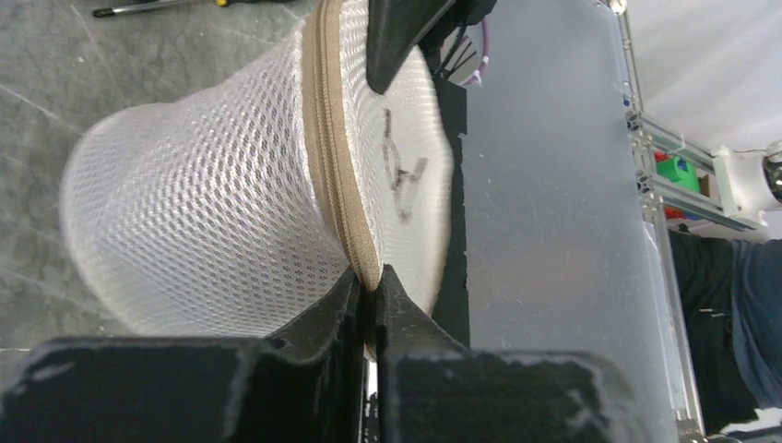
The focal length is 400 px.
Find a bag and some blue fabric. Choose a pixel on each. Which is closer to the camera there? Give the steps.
Bag: at (265, 182), depth ≈ 13.5 cm
Blue fabric: at (756, 283), depth ≈ 77.1 cm
Compare the depths: 13.5 < 77.1
Closer to the camera: bag
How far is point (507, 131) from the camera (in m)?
0.53
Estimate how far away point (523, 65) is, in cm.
58.4
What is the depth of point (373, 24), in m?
0.16
